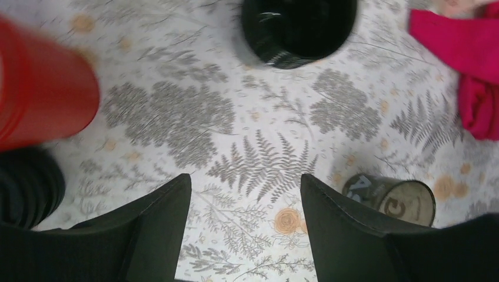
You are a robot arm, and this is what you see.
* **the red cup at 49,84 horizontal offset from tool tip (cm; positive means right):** -14.2
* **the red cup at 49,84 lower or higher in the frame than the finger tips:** higher
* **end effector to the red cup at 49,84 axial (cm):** 6.5
